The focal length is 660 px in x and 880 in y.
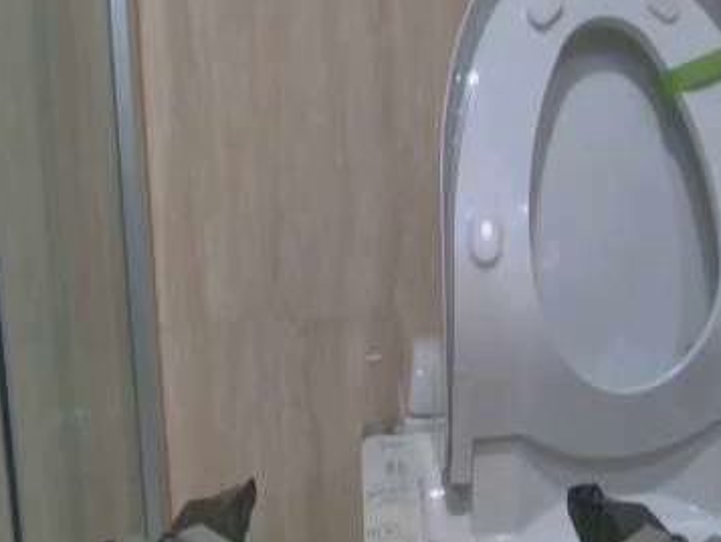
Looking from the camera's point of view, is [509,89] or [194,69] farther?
[194,69]

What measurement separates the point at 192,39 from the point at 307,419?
1.516 ft

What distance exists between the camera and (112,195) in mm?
823

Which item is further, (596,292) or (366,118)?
(366,118)

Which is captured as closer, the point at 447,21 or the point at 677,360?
the point at 677,360

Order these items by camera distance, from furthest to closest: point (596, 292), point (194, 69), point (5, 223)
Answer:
point (194, 69) > point (596, 292) > point (5, 223)

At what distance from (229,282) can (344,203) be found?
0.648 feet

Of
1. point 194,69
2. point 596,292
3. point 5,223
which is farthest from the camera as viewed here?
point 194,69

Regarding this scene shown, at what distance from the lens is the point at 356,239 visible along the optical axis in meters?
1.009

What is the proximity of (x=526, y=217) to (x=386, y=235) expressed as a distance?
0.366 m

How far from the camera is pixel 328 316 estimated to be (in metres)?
1.018

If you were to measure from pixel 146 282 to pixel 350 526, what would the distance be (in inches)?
17.92

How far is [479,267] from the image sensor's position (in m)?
0.664

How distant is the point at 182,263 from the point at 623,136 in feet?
2.090

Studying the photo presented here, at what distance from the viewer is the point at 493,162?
2.250ft

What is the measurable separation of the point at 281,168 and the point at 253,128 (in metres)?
0.061

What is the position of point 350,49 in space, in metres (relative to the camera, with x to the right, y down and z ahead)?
(-0.016, -0.248, 0.983)

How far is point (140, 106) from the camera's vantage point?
85.3cm

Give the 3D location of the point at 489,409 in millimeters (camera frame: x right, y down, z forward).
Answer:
(136, 109, 683)

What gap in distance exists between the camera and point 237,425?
1.029 meters

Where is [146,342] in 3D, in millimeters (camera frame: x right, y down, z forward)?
(-260, 65, 802)

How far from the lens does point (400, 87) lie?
0.990 m

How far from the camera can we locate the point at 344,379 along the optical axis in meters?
1.031
